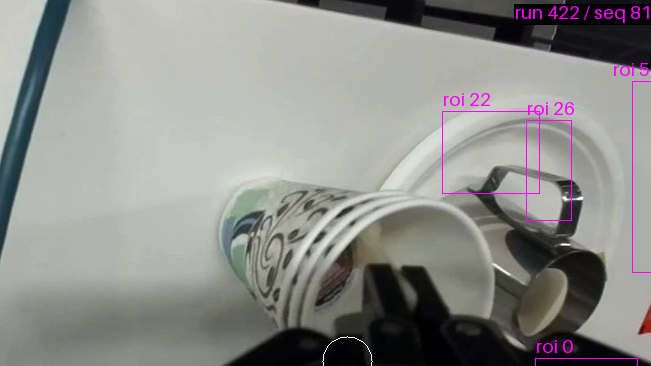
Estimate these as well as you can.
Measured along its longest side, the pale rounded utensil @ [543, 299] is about 36 millimeters.
